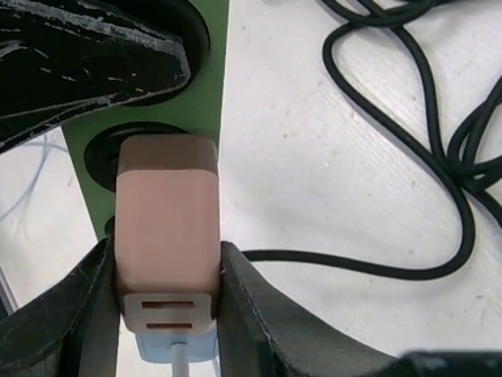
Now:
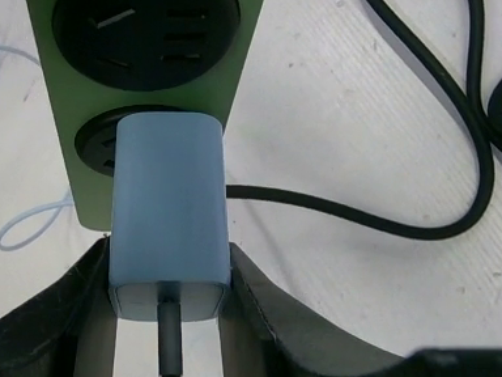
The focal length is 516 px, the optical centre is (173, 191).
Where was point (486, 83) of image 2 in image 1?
[445, 134]
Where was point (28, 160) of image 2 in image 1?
[72, 235]
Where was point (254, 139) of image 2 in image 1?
[260, 200]
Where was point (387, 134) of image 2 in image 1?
[370, 185]
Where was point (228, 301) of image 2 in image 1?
on the gripper
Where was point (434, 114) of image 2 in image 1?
[407, 165]
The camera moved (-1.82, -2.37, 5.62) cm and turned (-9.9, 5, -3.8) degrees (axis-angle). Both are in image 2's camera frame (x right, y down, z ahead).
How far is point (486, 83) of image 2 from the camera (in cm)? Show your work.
In image 1: (445, 134)
Lens distortion: small
Corrected for the turn = (445, 134) rotated by (9.9, -5, 3.8) degrees = (403, 62)
Shift in x = 403 − 486 = -83 px
Pixels from centre = 403 − 173 = 230 px
Depth = (focal length × move right − pixels from centre × move ahead) ÷ shift = (516 × (-1.82) − 230 × 5.62) ÷ (-83) = (-939.12 − 1292.6) ÷ (-83) = -2231.72 ÷ (-83) = 26.9 cm
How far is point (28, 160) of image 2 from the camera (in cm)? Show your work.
In image 1: (72, 235)
Lens distortion: small
Corrected for the turn = (72, 235) rotated by (9.9, -5, 3.8) degrees = (24, 137)
Shift in y = 137 − 160 = -23 px
Pixels from centre = 137 − 191 = -54 px
Depth = (focal length × move down − pixels from centre × move ahead) ÷ shift = (516 × (-2.37) − (-54) × 5.62) ÷ (-23) = (-1222.92 − (-303.48)) ÷ (-23) = -919.44 ÷ (-23) = 40.0 cm
